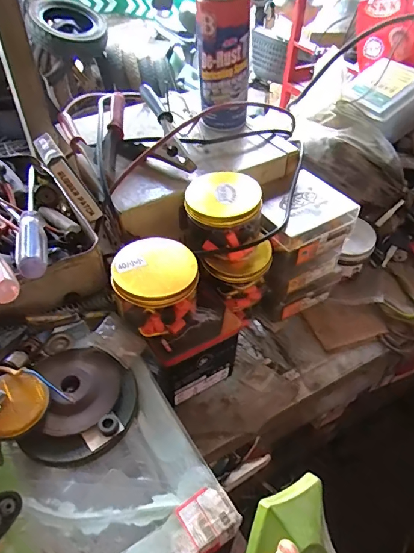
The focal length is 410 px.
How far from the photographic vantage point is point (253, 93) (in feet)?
7.705

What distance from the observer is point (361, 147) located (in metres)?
0.623

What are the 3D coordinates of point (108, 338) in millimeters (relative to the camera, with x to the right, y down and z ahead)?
(-93, 58, 386)

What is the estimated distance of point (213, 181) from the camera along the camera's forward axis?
45.3cm

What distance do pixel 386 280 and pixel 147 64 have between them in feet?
7.259

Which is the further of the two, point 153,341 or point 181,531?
point 153,341

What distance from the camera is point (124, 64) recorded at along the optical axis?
2.323 metres

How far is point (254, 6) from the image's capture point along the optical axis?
2334 millimetres

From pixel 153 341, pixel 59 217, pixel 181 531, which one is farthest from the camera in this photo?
pixel 59 217

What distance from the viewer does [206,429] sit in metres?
0.455

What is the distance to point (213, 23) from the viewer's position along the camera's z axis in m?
0.485

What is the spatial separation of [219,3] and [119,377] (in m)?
0.438

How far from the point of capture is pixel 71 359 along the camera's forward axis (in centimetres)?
37.9

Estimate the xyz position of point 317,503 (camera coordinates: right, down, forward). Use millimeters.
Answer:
(71, 145, 262)

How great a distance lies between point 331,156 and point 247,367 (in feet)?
1.156

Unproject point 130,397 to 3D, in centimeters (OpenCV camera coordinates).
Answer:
(-6.7, 10.6, 35.9)

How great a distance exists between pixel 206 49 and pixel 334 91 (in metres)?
0.298

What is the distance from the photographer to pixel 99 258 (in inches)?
16.72

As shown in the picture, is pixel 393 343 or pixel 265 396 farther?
pixel 393 343

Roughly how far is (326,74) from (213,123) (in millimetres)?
275

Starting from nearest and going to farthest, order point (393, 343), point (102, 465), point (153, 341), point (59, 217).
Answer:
1. point (102, 465)
2. point (153, 341)
3. point (59, 217)
4. point (393, 343)

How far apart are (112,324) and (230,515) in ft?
0.648

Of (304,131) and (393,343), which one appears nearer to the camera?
(393,343)
